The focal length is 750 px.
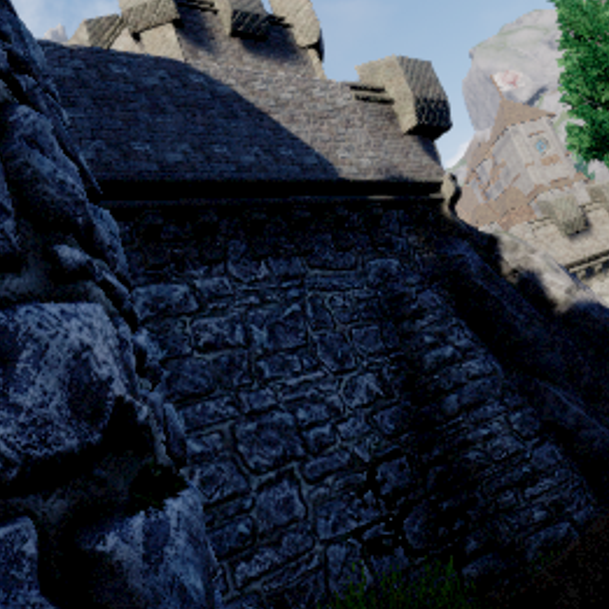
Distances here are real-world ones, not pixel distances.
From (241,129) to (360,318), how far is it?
4.10 metres

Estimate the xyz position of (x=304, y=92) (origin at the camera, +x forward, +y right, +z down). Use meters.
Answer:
(14.97, 0.01, -4.41)

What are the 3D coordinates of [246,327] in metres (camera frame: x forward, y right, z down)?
(12.51, -0.87, 0.27)

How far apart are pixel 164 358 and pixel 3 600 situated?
9885mm

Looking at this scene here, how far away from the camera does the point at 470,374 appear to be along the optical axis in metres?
13.9

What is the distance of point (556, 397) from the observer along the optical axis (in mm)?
13987

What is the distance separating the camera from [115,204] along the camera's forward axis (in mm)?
11445

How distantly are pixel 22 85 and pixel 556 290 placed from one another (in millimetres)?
15915

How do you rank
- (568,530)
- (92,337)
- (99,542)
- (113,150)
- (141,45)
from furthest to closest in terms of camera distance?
1. (141,45)
2. (568,530)
3. (113,150)
4. (92,337)
5. (99,542)

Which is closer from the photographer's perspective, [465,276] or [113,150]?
[113,150]

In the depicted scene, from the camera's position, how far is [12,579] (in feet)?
5.68

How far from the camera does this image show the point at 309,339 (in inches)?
519

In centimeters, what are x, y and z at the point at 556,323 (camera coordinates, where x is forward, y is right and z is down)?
(1676, 576, 36)

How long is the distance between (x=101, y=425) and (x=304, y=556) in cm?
1002

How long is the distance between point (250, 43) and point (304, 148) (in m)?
8.51

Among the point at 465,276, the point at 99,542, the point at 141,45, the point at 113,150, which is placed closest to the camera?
the point at 99,542

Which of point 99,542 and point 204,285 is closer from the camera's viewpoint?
point 99,542

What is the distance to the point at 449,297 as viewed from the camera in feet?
52.2

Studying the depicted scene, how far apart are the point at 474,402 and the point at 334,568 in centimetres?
373

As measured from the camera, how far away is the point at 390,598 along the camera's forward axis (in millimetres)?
10291

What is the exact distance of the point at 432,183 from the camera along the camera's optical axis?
16.3m

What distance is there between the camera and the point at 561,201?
34.5 meters

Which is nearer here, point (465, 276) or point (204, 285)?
point (204, 285)
